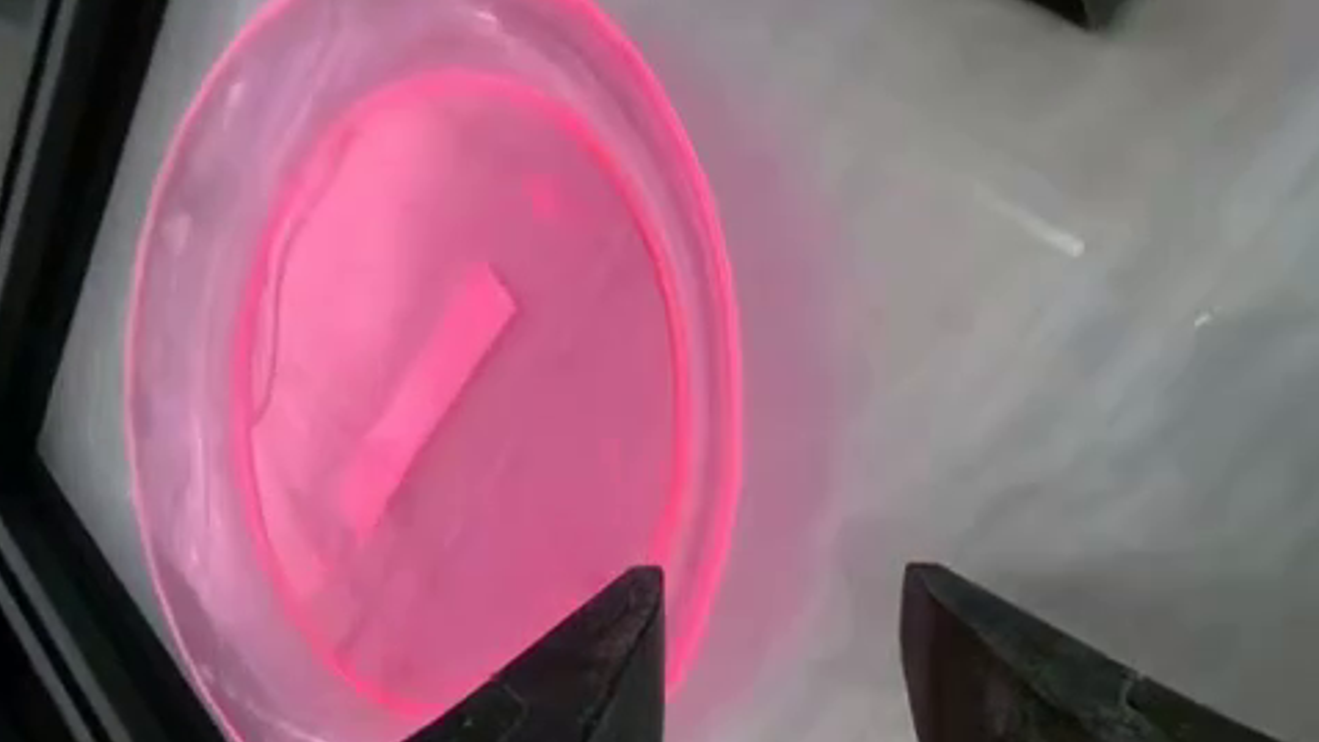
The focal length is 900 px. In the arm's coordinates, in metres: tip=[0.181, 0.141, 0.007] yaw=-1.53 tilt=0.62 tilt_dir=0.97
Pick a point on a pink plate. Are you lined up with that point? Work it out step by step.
Pink plate: pixel (420, 368)
Spot straight below the gripper: (844, 597)
Error right in the picture ≈ -0.091 m
Error up in the picture ≈ 0.037 m
Picture right, in the arm's axes = (cos(yaw), sin(yaw)) = (cos(-1.53), sin(-1.53)) = (0.041, -0.999)
Picture up, in the arm's axes = (-sin(yaw), cos(yaw)) = (0.999, 0.041)
Move = error right × picture right + error up × picture up = -0.091 × (0.041, -0.999) + 0.037 × (0.999, 0.041) = (0.033, 0.092) m
New position = tip + move = (0.181, 0.141) + (0.033, 0.092) = (0.214, 0.233) m
Distance to move = √(0.033² + 0.092²) = 0.098 m
Lined up (within 0.02 m)? 0.098 ≥ 0.02, so no
